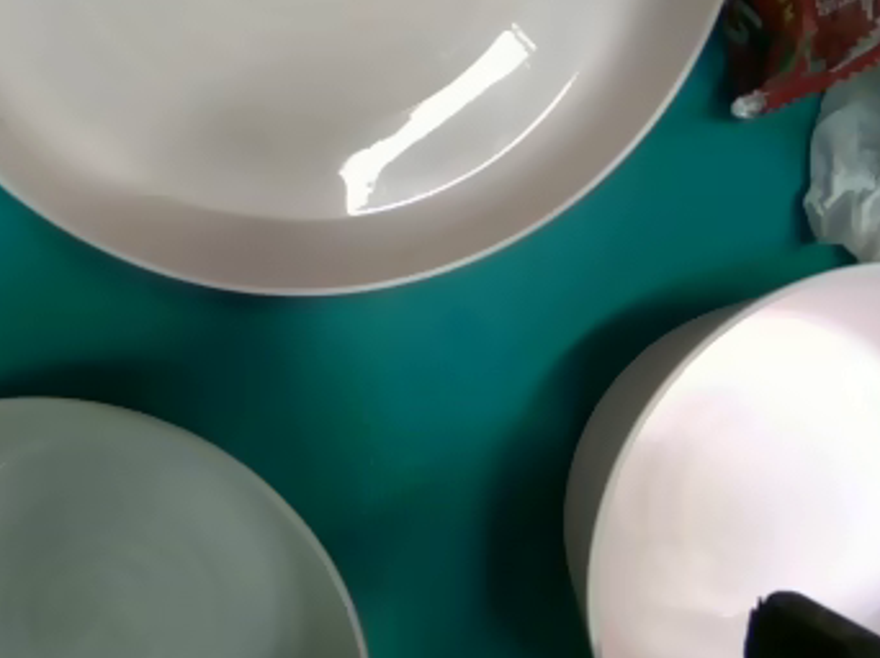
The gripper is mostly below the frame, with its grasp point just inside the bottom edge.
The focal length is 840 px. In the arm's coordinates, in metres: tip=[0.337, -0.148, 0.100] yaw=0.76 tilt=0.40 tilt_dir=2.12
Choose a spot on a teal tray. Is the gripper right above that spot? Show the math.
Teal tray: pixel (402, 397)
Going straight down, the gripper lands at: (306, 447)
Error right in the picture ≈ 0.022 m
Error up in the picture ≈ 0.012 m
Picture right, in the arm's axes = (cos(yaw), sin(yaw)) = (cos(0.76), sin(0.76)) = (0.725, 0.689)
Picture up, in the arm's axes = (-sin(yaw), cos(yaw)) = (-0.689, 0.725)
Move = error right × picture right + error up × picture up = 0.022 × (0.725, 0.689) + 0.012 × (-0.689, 0.725) = (0.008, 0.024) m
Goal = tip + move = (0.337, -0.148) + (0.008, 0.024) = (0.345, -0.124) m
Distance to move = √(0.008² + 0.024²) = 0.025 m
Lined up (within 0.02 m)? 0.025 ≥ 0.02, so no
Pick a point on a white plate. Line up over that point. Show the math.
White plate: pixel (299, 73)
Going straight down, the gripper lands at: (306, 447)
Error right in the picture ≈ -0.001 m
Error up in the picture ≈ 0.086 m
Picture right, in the arm's axes = (cos(yaw), sin(yaw)) = (cos(0.76), sin(0.76)) = (0.725, 0.689)
Picture up, in the arm's axes = (-sin(yaw), cos(yaw)) = (-0.689, 0.725)
Move = error right × picture right + error up × picture up = -0.001 × (0.725, 0.689) + 0.086 × (-0.689, 0.725) = (-0.060, 0.062) m
Goal = tip + move = (0.337, -0.148) + (-0.060, 0.062) = (0.277, -0.086) m
Distance to move = √((-0.060)² + 0.062²) = 0.086 m
Already lined up (within 0.02 m)? 0.086 ≥ 0.02, so no
